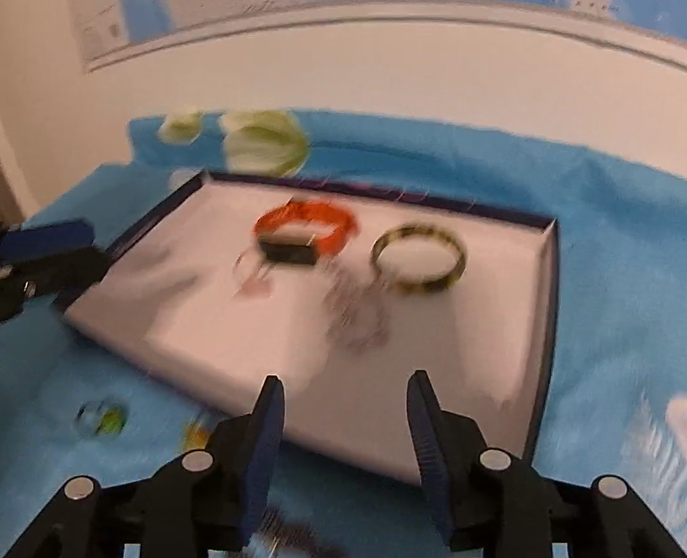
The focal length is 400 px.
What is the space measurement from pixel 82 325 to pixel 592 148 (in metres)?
0.398

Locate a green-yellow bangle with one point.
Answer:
[420,260]

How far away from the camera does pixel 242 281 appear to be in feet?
0.874

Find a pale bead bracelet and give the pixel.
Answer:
[358, 319]

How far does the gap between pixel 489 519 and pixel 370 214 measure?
24.6 cm

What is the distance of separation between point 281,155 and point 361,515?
0.359m

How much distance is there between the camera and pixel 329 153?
382mm

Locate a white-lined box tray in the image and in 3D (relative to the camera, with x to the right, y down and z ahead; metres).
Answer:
(210,332), at (-0.081, 0.033, 0.236)

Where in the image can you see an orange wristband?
(306, 230)

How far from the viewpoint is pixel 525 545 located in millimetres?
51

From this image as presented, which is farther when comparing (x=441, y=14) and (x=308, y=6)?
(x=308, y=6)

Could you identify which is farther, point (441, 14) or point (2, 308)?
point (441, 14)

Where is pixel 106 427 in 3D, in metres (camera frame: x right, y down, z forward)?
(-0.133, 0.082, 0.187)

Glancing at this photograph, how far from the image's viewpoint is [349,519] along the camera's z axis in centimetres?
14.8

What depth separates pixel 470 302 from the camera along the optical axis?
0.754 feet

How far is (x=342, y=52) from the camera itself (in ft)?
1.091

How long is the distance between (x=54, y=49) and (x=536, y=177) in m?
0.811

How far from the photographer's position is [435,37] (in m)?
0.285

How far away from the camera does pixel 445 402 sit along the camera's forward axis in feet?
0.607

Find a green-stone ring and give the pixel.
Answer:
[102, 417]

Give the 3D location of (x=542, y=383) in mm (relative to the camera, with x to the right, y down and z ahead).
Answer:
(87, 45, 157)

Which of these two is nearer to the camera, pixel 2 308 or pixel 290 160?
pixel 2 308
